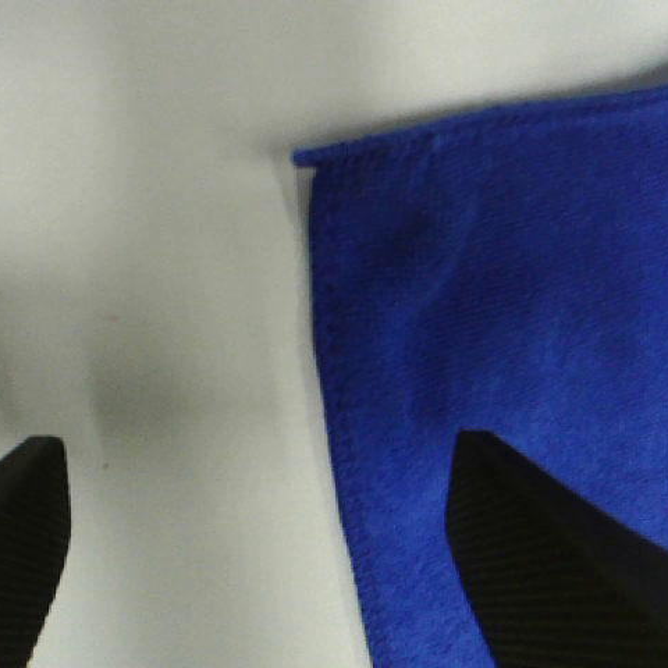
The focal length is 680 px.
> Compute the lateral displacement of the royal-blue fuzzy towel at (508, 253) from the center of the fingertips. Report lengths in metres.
right: 0.052
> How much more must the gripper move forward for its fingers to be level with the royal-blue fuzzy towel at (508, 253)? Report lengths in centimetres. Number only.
3.3
